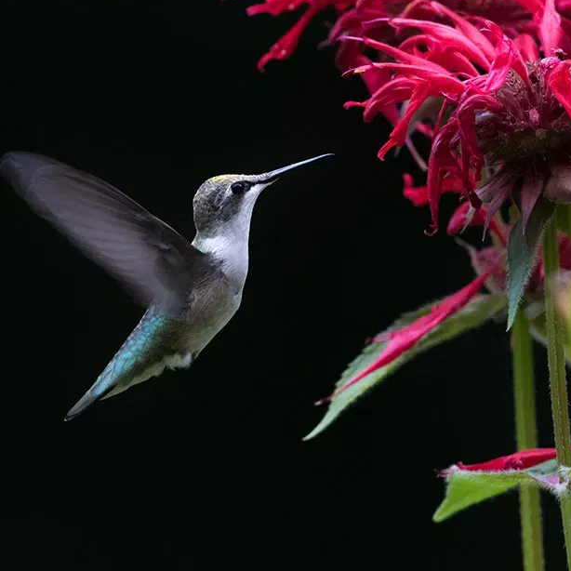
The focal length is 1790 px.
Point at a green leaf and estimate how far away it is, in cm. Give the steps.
Location: (429, 341)
Edge pixels: (304, 438), (503, 295)
Size in the image = √((503 - 304)² + (438 - 295)²) = 245 px
True size ≈ 5.3 cm
Depth = focal length · true size / size in the image = 1790 · 5.3 / 245 = 38.7 cm
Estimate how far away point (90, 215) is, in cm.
38.1
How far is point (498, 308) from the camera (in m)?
0.388
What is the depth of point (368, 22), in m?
0.376
